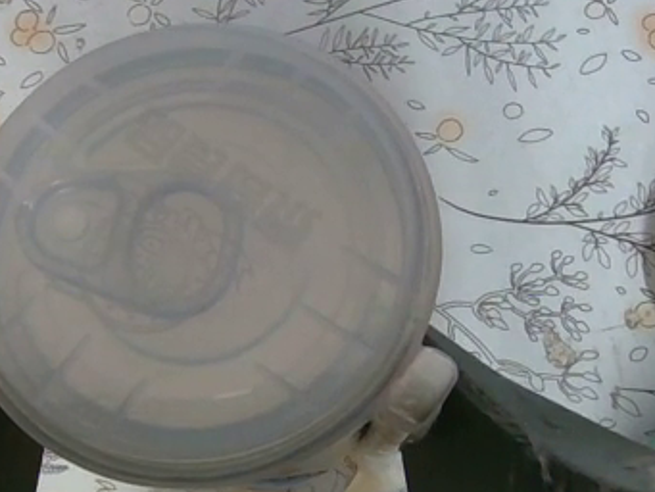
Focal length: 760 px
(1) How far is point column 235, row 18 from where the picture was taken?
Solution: Depth: 10.4in.
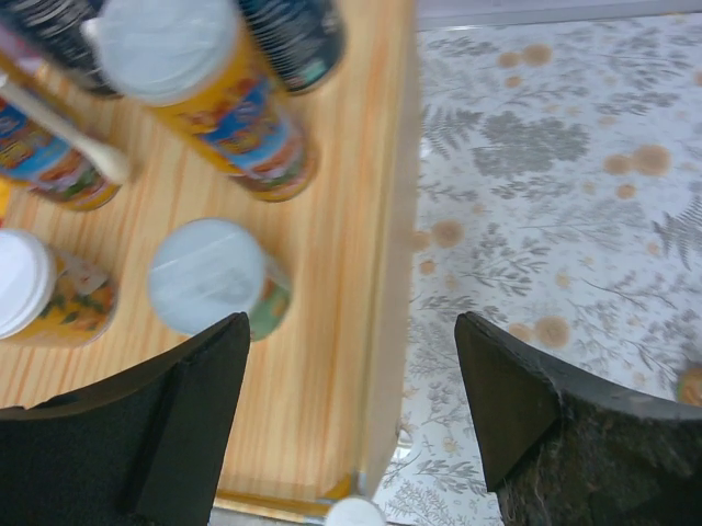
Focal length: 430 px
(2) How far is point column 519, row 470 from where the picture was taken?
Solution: Depth: 3.7in.
